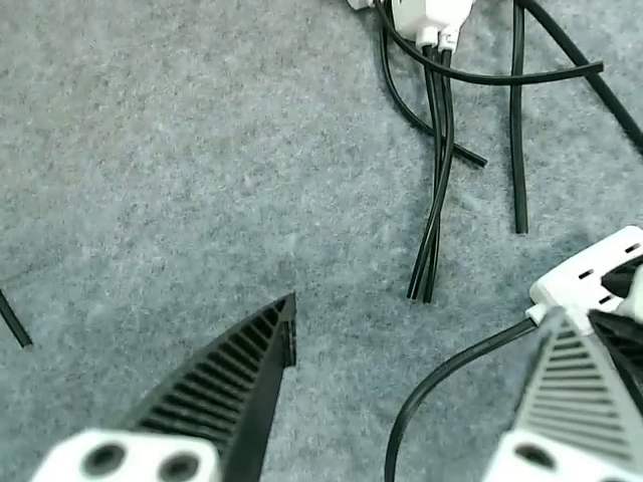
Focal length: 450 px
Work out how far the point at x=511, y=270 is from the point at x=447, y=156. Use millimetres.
59

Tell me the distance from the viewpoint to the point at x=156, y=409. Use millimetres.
84

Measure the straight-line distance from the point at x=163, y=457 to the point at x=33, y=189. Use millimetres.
240

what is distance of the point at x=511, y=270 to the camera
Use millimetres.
203

